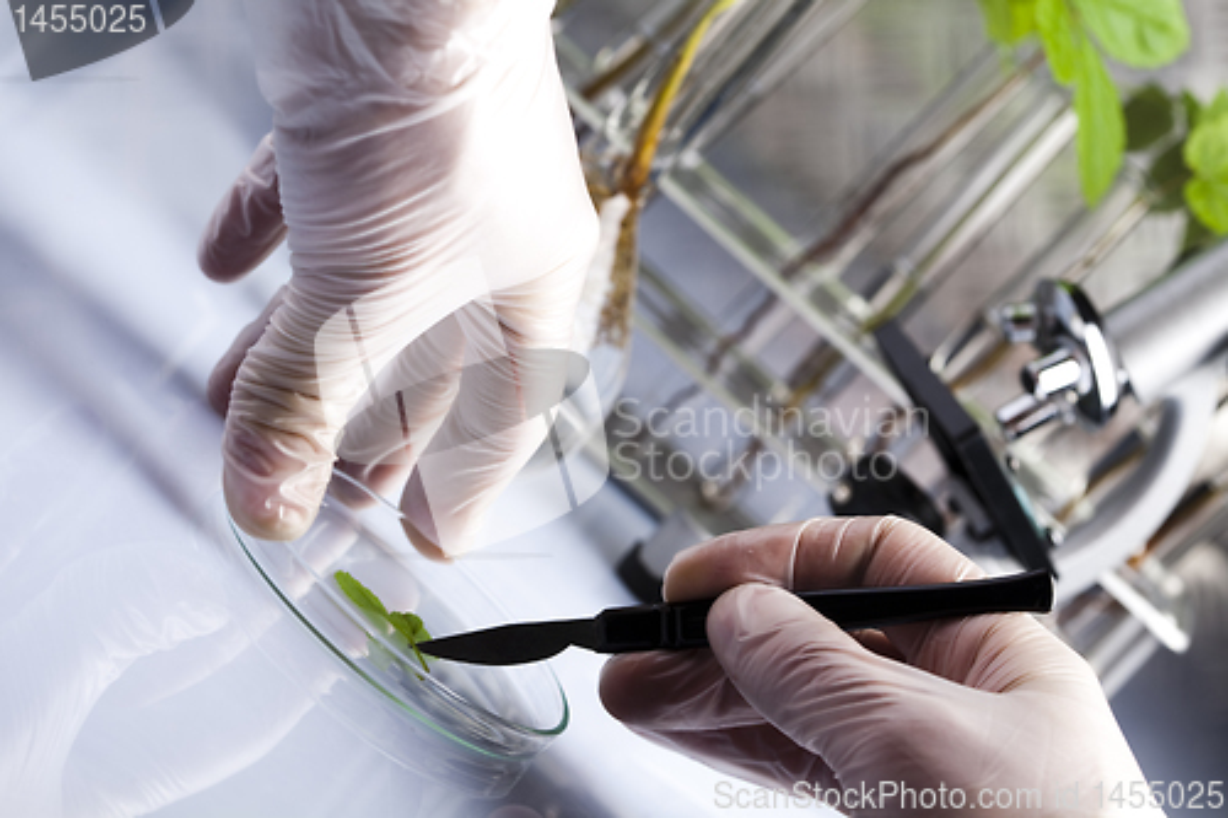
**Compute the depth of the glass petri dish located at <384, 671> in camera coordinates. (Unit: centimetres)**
31 centimetres

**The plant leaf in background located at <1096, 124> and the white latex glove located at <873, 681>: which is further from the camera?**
The plant leaf in background

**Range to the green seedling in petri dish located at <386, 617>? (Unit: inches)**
13 inches

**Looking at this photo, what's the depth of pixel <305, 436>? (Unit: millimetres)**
309 millimetres

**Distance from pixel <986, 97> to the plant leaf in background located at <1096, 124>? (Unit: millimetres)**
122 millimetres

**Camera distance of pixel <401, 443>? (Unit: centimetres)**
32 centimetres

